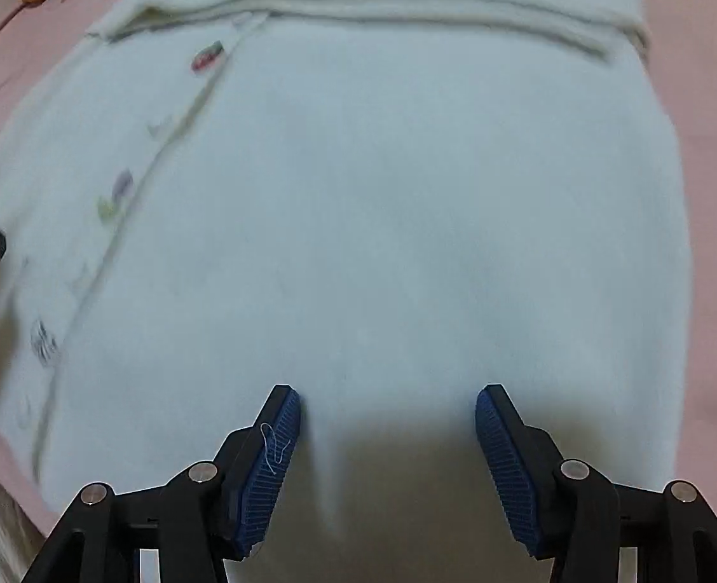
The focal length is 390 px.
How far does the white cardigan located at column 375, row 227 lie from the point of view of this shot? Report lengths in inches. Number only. 5.1
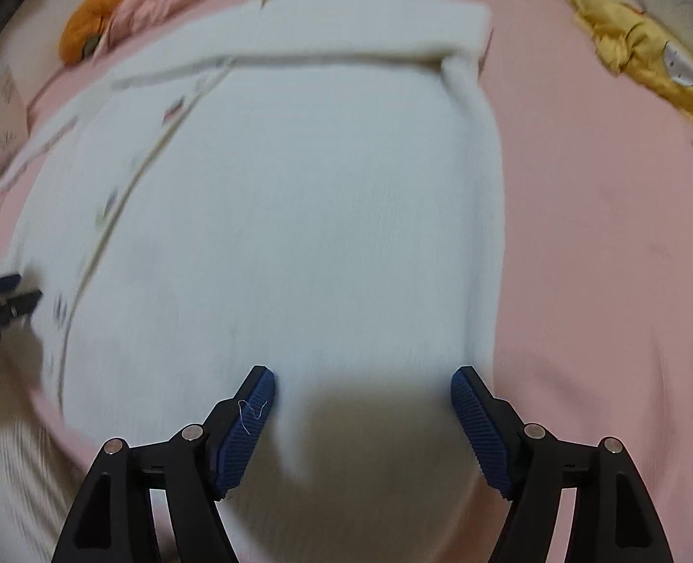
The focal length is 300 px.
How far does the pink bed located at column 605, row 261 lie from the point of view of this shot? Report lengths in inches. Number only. 4.9
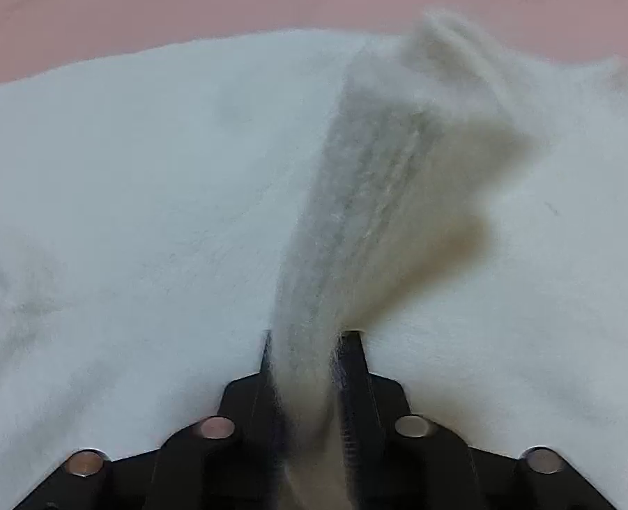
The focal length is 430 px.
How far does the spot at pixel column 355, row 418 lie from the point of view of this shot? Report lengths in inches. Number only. 3.1
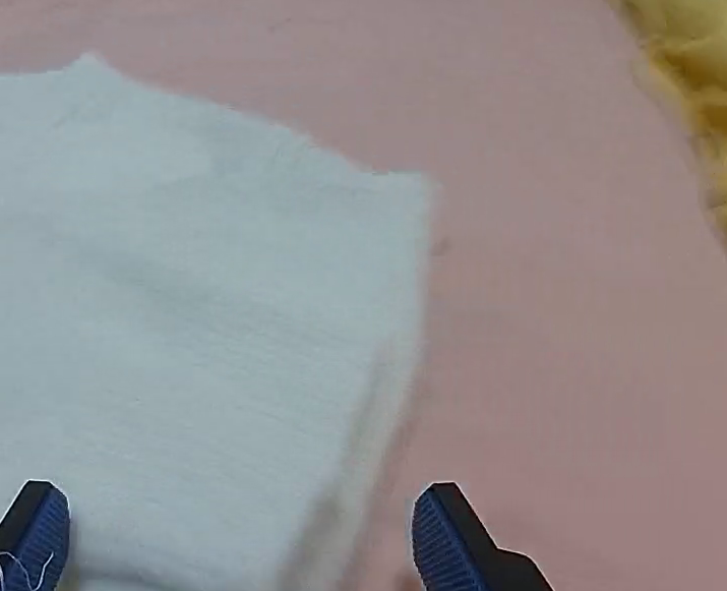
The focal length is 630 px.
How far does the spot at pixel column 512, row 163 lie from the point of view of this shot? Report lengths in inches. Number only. 12.0
